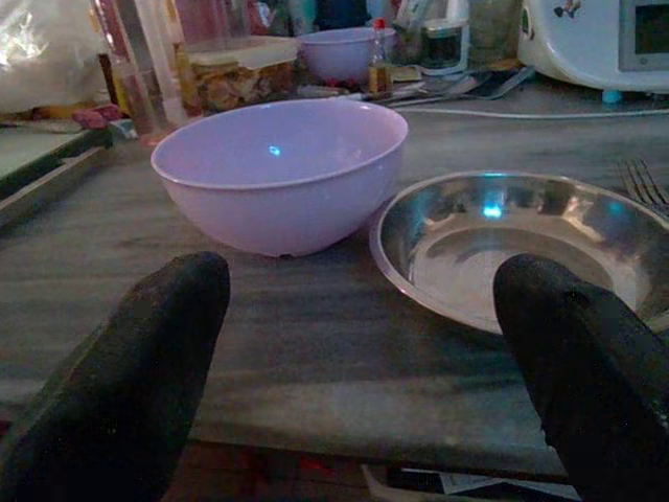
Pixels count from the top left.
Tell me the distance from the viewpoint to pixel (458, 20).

611 mm

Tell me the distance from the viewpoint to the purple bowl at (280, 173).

315 mm

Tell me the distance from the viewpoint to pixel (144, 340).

64 mm

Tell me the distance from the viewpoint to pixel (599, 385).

64 mm

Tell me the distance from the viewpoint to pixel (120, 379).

59 mm

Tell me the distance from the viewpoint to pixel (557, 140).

392 mm

